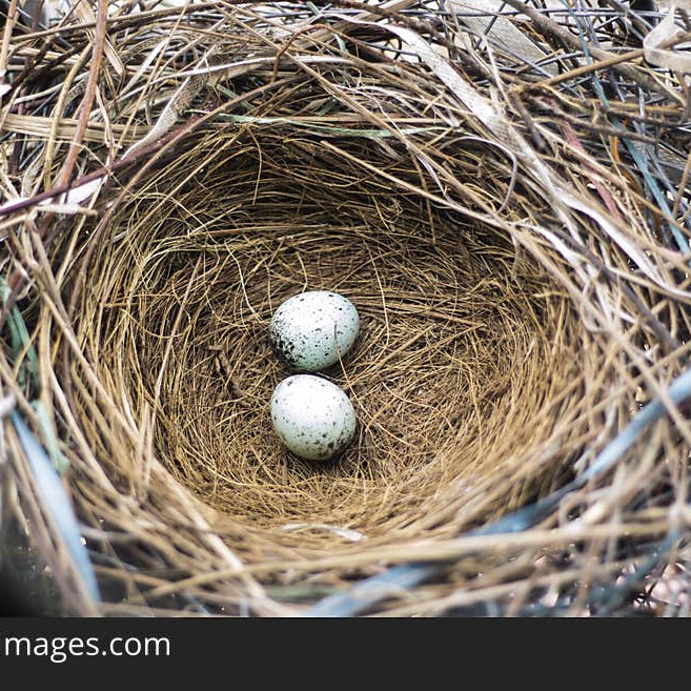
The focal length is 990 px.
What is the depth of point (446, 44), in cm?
20.9
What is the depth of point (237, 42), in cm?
21.3
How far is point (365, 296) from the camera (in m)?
0.244
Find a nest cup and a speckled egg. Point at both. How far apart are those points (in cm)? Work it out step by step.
Nest cup: pixel (402, 376), depth ≈ 23.7 cm
Speckled egg: pixel (313, 329), depth ≈ 22.8 cm
Offset in the image plane ≈ 2.4 cm
Depth offset = 23.7 - 22.8 = 0.9 cm
Distance = sqrt(offset in the image plane^2 + depth offset^2) = sqrt(2.4^2 + 0.9^2) = 2.6 cm
